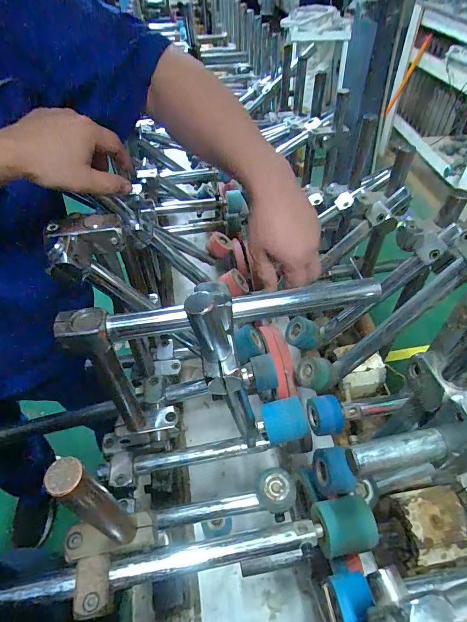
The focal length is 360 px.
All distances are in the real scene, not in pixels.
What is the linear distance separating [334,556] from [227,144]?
1.027 meters

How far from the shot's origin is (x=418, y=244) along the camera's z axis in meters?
0.473

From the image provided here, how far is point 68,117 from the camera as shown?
0.385 meters

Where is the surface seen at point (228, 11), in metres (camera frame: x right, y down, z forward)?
(-0.025, -1.509, 1.812)

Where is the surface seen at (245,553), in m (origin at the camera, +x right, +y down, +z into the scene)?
(0.012, 0.238, 0.353)

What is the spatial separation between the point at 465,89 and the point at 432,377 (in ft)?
7.592

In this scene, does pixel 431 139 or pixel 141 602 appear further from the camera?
pixel 431 139

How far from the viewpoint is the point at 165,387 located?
50.3 cm

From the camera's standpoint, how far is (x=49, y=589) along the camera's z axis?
0.324m

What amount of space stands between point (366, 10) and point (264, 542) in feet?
2.832

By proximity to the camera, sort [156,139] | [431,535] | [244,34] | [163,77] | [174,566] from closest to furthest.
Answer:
[174,566] → [431,535] → [163,77] → [156,139] → [244,34]

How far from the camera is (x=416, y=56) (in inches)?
86.40

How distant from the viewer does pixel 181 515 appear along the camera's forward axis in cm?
45.8

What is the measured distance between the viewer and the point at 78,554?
342 millimetres

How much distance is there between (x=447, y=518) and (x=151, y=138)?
3.183ft

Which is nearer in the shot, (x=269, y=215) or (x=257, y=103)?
(x=269, y=215)

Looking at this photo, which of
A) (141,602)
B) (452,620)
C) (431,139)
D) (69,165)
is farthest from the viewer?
(431,139)

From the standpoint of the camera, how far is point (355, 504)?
376 millimetres

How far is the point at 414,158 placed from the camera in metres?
0.541

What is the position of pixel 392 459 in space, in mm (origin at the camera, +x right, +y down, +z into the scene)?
(125, 117, 283)

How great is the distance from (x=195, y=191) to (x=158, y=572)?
83.1 cm

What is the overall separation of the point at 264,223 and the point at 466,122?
92.65 inches

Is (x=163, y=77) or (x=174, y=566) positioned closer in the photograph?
(x=174, y=566)
